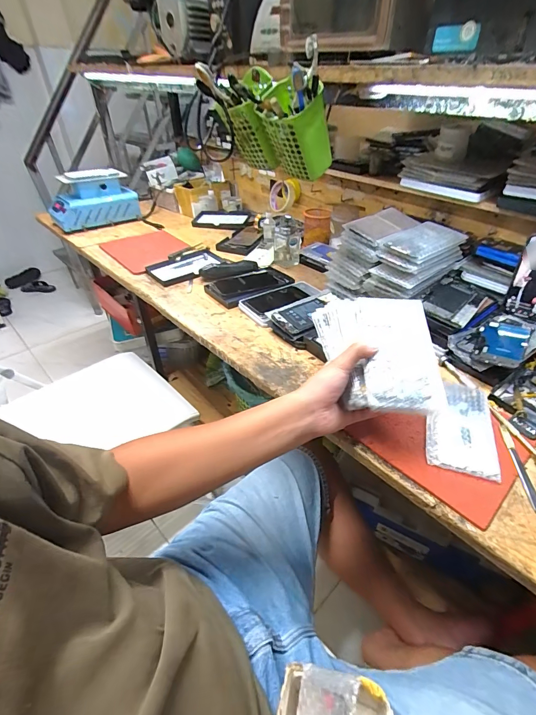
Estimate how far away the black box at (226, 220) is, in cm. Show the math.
Endpoints: (192, 219), (252, 220)
Real span: about 20.5 cm
Span in the image = sqrt((252 - 192)^2 + (220 - 219)^2) = 60 px
Focal length: about 340 px
Distance from the camera = focal length * real span / span in the image = 340 * 20.5 / 60 = 116.2 cm
